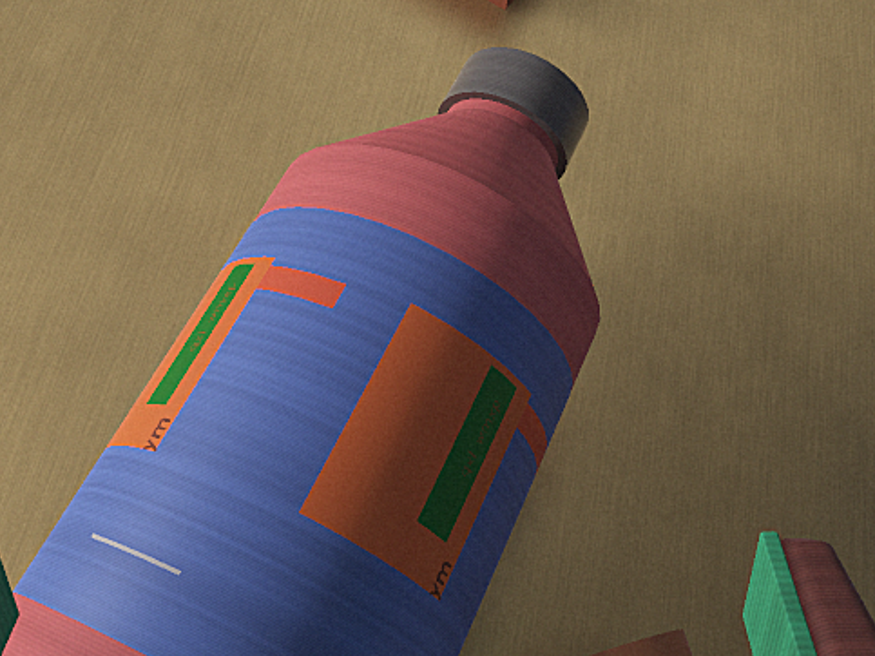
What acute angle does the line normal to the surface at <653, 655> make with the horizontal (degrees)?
72
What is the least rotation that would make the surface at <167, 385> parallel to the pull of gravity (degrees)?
40
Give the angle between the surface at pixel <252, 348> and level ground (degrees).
26
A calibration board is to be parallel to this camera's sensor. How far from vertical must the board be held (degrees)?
66
